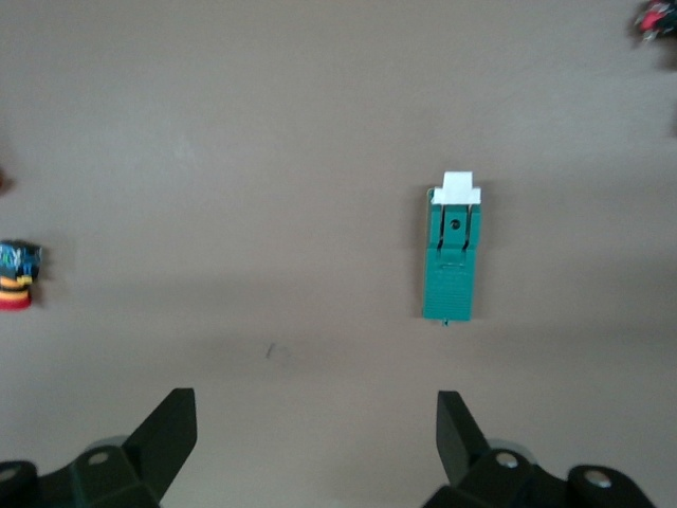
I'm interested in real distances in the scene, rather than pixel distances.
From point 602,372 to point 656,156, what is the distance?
20.4cm

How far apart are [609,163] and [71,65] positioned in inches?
21.20

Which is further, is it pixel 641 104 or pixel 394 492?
pixel 394 492

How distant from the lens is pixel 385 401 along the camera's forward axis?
16.87 inches

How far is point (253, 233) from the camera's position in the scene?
42.2 centimetres

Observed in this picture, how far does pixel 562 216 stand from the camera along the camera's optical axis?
14.82 inches

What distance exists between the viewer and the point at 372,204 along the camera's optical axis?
400 millimetres

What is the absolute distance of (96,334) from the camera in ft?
1.538

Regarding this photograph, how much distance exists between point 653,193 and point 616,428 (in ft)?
0.744

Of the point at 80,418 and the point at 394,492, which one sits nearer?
the point at 394,492

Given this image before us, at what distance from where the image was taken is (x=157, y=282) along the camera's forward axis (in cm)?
44.7

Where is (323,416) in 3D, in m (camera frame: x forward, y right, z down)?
(0.441, -0.020, 0.170)

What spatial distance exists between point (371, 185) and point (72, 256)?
1.131 ft

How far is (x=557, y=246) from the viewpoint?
15.00 inches

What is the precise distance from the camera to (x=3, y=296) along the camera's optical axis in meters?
0.448

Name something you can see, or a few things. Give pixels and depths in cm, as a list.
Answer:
- load switch (453, 254): 36.3 cm

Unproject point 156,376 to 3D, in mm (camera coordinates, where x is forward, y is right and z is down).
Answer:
(465, -212, 134)

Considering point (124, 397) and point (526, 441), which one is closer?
point (526, 441)
